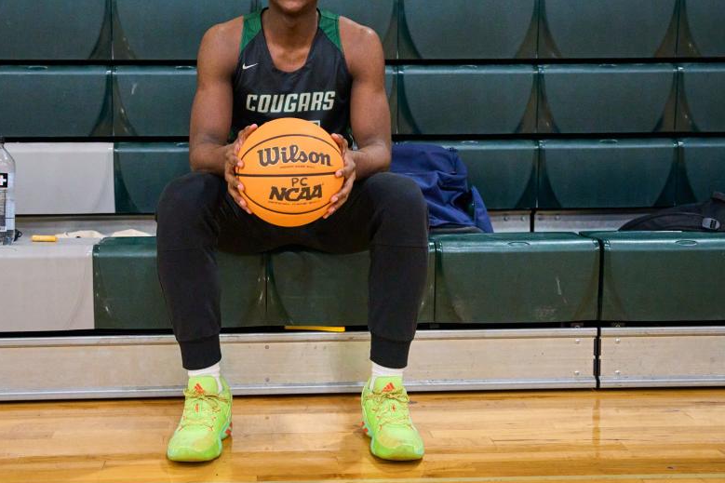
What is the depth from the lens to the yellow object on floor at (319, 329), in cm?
210.4
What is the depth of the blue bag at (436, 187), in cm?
252.5
